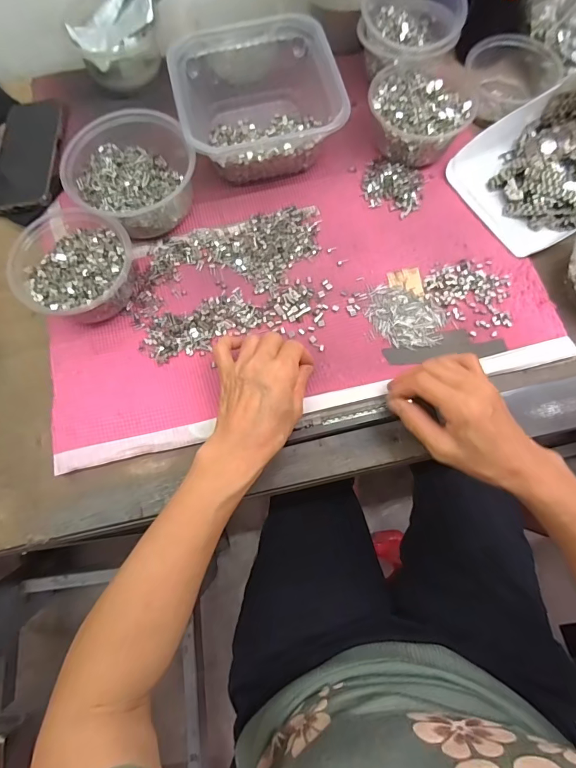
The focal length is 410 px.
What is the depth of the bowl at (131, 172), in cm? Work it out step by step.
Edge pixels: (59, 169), (194, 168)
Physical span ≈ 14.7 cm
Apparent span = √((194 − 59)² + (169 − 168)²) = 135 px
Depth = focal length × physical span ÷ apparent span = 410 × 14.7 ÷ 135 = 44.6 cm
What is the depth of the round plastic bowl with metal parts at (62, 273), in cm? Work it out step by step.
Edge pixels: (6, 268), (134, 267)
Physical span ≈ 13.1 cm
Apparent span = √((134 − 6)² + (268 − 267)²) = 128 px
Depth = focal length × physical span ÷ apparent span = 410 × 13.1 ÷ 128 = 42.0 cm
